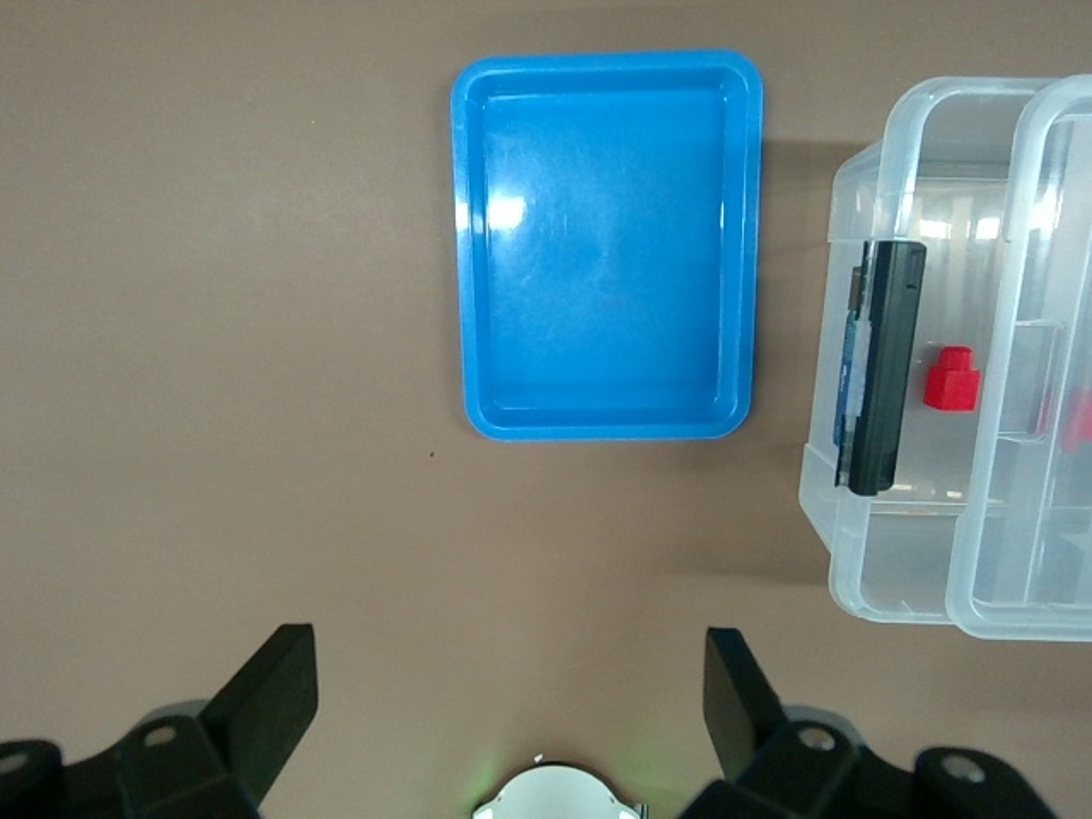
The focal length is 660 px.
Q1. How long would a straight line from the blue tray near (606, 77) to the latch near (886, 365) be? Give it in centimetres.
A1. 33.1

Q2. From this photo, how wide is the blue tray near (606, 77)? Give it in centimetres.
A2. 26.7

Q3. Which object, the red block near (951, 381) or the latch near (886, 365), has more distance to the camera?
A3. red block

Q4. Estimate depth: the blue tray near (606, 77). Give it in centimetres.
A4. 56.0

